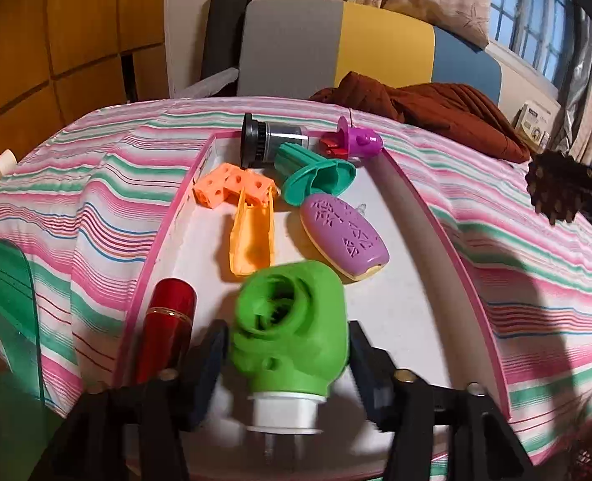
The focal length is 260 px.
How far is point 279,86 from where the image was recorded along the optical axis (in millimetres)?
860

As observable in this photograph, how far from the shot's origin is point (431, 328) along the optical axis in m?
0.136

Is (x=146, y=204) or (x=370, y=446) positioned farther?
(x=146, y=204)

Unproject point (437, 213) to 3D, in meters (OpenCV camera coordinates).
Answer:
(0.141, -0.029, 0.228)

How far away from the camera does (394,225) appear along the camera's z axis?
20.2 centimetres

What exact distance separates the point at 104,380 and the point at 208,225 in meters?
0.133

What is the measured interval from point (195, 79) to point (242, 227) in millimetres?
1346

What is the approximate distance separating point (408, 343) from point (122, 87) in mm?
1232

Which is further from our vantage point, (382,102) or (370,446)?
(382,102)

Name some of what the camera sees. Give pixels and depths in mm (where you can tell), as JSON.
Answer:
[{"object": "pink-rimmed white tray", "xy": [412, 299], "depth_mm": 151}, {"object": "rust-brown garment", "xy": [432, 107], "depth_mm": 432}, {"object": "gold band", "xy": [172, 313]}]

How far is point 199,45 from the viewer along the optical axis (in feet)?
3.114

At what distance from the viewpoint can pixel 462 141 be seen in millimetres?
421

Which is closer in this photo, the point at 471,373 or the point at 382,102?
the point at 471,373

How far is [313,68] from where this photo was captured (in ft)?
2.633

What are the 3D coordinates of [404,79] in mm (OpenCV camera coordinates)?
(422, -624, 779)

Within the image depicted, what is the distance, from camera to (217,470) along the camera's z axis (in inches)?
2.96

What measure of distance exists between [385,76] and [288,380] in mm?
1039

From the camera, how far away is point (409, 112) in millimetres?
442
